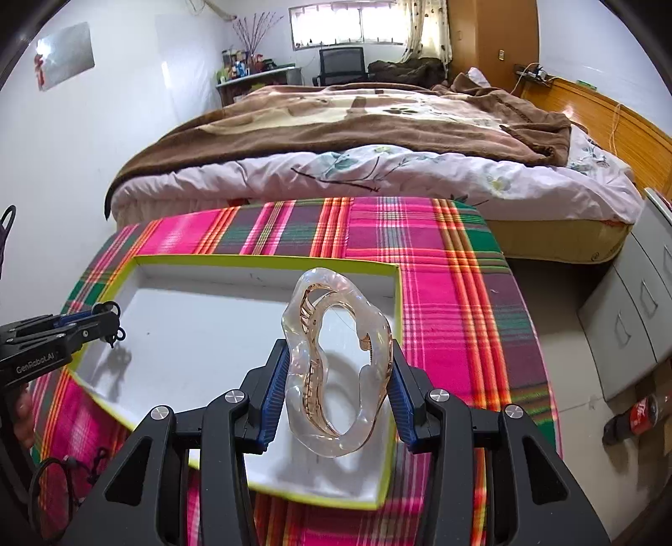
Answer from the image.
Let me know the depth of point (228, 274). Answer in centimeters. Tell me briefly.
It's roughly 21.1 cm from the lens.
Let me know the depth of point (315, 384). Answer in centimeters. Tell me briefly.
It's roughly 11.2 cm from the lens.
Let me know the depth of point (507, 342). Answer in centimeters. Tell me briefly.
It's roughly 16.0 cm from the lens.
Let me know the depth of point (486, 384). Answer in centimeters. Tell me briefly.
It's roughly 14.3 cm from the lens.
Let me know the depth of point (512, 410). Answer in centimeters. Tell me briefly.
It's roughly 6.0 cm from the lens.
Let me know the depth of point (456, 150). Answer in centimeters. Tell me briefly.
It's roughly 53.8 cm from the lens.
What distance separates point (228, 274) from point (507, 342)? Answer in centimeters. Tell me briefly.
~23.4 cm
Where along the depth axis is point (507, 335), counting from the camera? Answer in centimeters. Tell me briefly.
Roughly 16.4 cm from the viewpoint.
